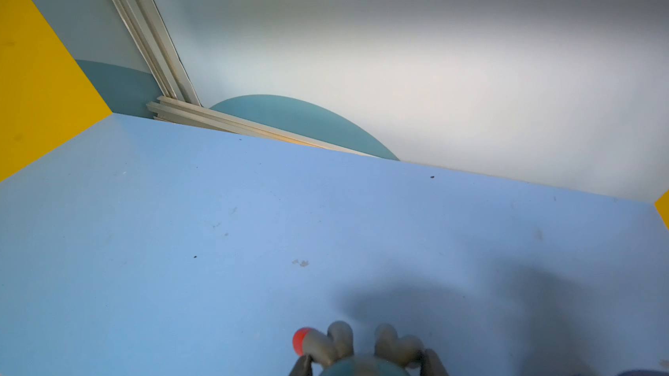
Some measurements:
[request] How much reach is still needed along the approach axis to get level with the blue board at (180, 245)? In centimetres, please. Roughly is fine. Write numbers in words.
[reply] nine centimetres
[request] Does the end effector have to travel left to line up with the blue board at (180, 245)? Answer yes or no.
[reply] yes
